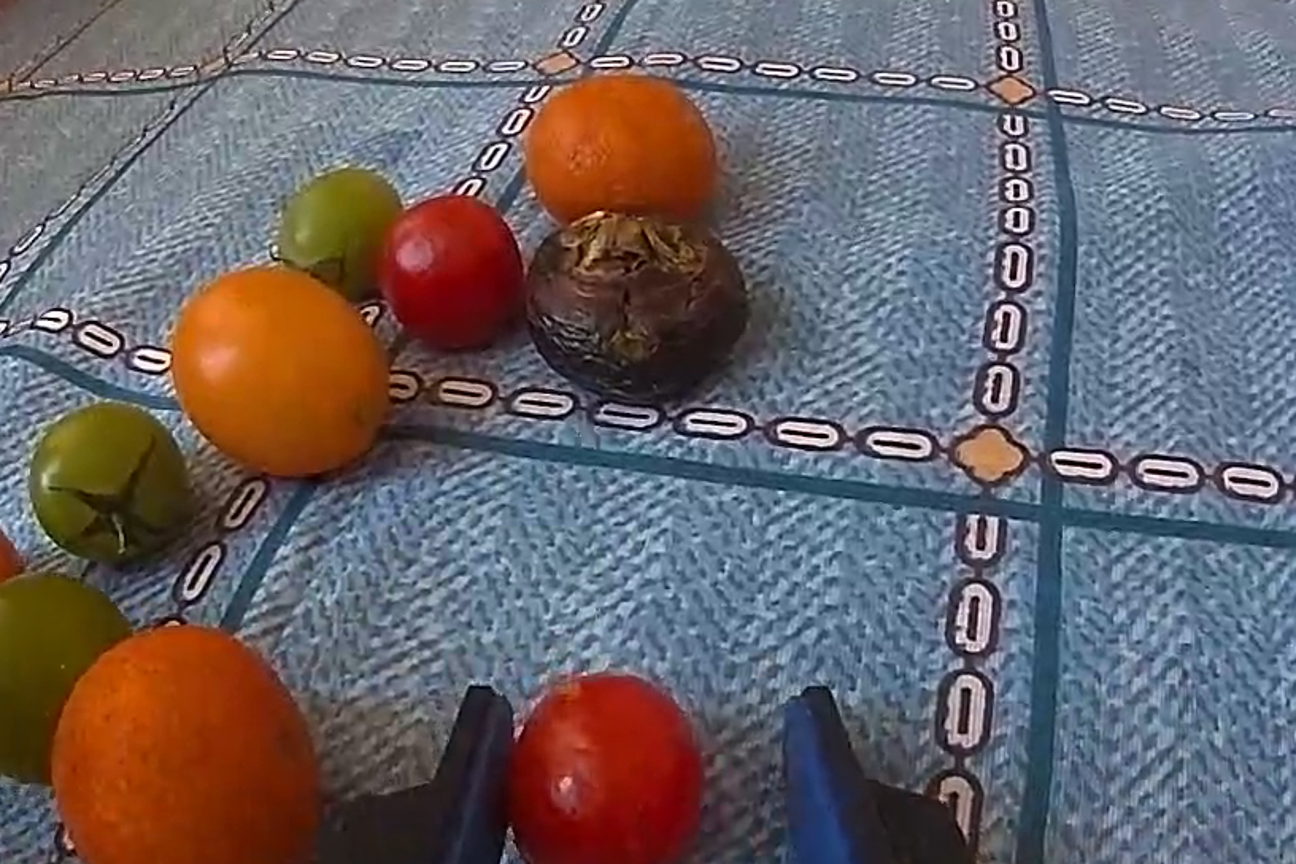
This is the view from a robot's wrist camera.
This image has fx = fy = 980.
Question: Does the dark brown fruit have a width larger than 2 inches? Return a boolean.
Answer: false

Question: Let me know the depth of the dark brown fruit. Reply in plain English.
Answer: About 6 inches.

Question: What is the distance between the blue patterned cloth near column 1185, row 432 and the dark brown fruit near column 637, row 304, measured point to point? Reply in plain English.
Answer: Estimated: 4 inches.

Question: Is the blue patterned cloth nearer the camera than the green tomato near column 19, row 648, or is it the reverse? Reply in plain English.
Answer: Looks like the green tomato.

